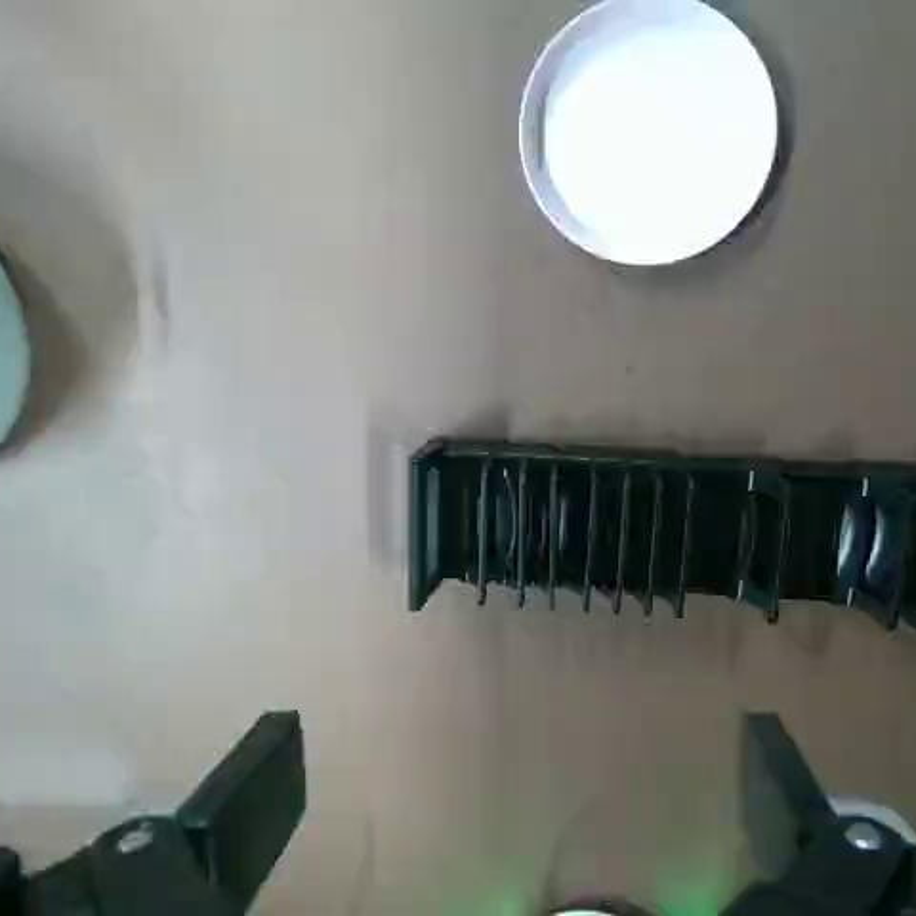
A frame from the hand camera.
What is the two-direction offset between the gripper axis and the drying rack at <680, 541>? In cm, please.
9.4 centimetres to the right, 5.5 centimetres down
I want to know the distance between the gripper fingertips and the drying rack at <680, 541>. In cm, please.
42.5 centimetres
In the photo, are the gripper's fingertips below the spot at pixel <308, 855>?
no
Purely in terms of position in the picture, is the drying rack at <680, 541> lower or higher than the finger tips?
higher
